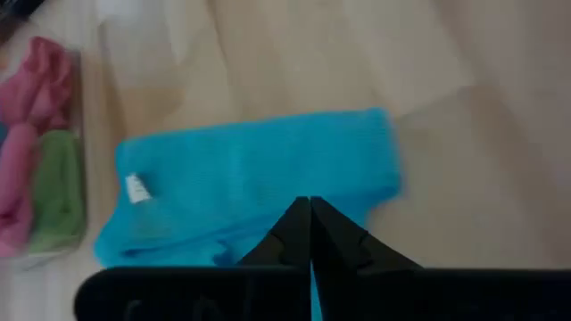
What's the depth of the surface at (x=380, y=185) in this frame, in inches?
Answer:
5 inches
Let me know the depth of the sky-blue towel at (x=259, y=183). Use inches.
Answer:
7 inches
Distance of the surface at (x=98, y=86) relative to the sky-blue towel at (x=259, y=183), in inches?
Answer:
9 inches
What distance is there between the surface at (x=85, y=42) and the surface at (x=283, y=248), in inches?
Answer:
15 inches
